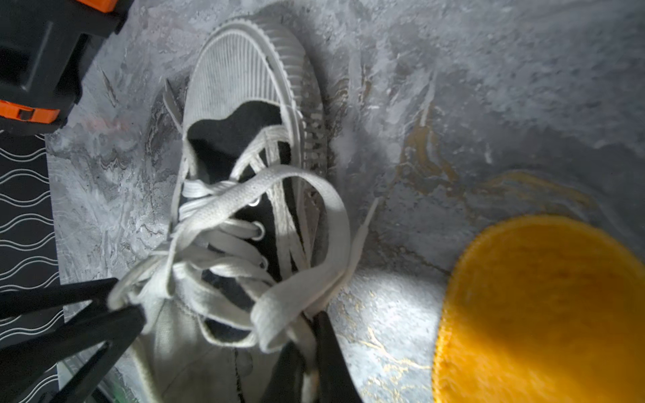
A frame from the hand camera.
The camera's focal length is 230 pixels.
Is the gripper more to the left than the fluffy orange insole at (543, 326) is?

yep

